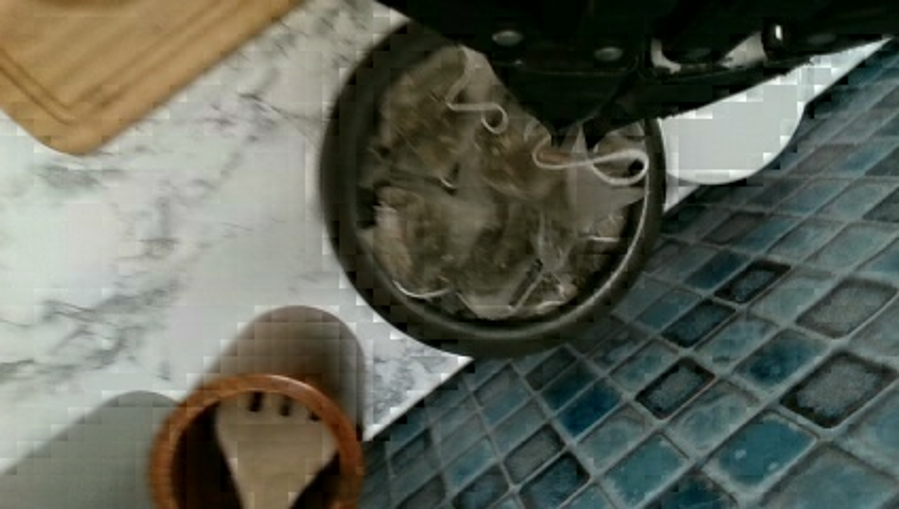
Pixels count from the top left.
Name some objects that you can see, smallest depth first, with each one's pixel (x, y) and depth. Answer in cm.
- dark round pot: [353, 121]; 27.6 cm
- wooden utensil holder: [304, 355]; 31.9 cm
- wooden slotted spatula: [272, 446]; 32.6 cm
- wooden cutting board: [75, 75]; 37.0 cm

